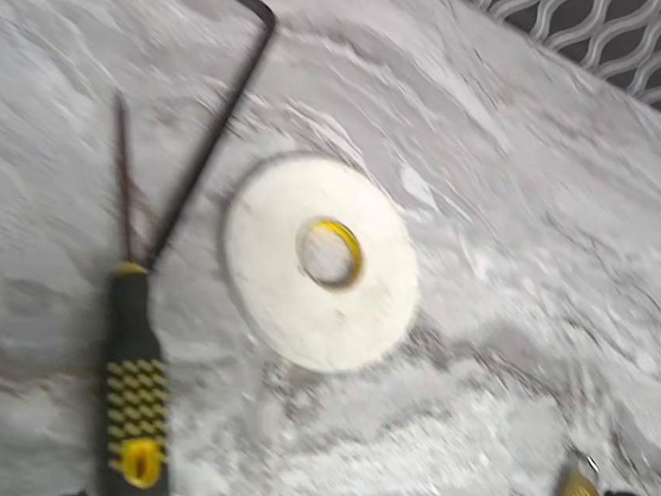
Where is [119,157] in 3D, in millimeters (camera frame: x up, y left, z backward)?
(43, 105, -268)

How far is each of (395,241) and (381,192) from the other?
0.040 m

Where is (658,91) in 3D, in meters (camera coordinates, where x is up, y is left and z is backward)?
(0.182, -0.408, -0.633)

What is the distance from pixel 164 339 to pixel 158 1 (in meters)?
0.195

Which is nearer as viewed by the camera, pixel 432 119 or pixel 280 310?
pixel 280 310

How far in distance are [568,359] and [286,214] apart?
227mm

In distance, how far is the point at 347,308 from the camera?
0.287 meters

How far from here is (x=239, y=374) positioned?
25.6cm

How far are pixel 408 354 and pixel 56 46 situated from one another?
24.5 centimetres

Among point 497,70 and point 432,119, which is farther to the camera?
point 497,70

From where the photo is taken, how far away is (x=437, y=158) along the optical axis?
0.387 m

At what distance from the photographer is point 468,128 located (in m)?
0.419

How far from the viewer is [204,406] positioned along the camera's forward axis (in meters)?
0.243

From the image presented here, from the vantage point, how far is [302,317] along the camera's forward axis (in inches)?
10.71

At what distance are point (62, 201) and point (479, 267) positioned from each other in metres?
0.257

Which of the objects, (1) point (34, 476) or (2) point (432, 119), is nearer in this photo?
(1) point (34, 476)

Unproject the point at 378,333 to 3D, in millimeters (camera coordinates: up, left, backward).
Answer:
(-43, -27, -292)

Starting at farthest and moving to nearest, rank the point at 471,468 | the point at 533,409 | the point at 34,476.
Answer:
the point at 533,409
the point at 471,468
the point at 34,476

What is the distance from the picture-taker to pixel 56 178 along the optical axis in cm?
25.1

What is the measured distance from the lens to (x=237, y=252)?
0.880ft

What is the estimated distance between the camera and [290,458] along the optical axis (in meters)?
0.252

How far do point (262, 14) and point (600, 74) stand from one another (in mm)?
456

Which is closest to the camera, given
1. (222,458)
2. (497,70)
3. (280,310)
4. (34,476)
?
(34,476)
